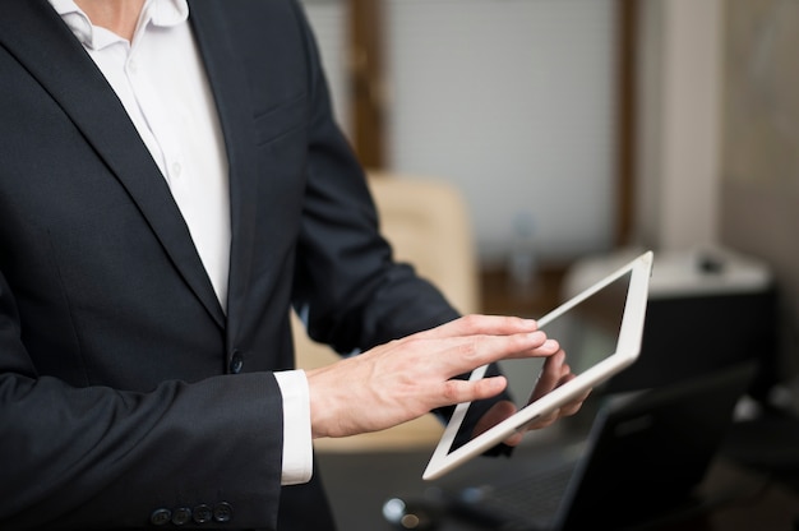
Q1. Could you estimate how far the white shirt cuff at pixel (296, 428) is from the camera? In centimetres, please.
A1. 130.5 cm

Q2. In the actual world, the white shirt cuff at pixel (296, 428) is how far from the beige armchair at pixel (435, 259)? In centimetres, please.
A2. 117.6 cm

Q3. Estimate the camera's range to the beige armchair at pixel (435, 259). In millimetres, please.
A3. 2467 mm

